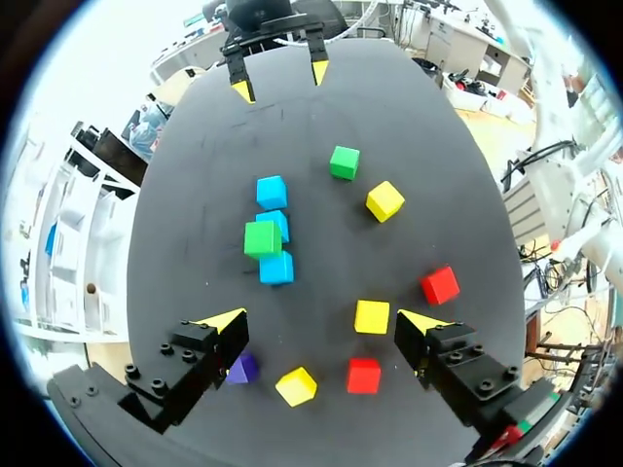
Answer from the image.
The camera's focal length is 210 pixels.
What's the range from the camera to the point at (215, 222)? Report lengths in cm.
26.4
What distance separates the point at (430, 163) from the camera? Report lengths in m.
0.255
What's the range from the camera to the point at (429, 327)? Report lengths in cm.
7.8
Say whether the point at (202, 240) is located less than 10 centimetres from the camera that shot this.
No.
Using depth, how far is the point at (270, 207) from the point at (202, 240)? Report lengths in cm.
11.3
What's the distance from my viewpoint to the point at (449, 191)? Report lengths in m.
0.240
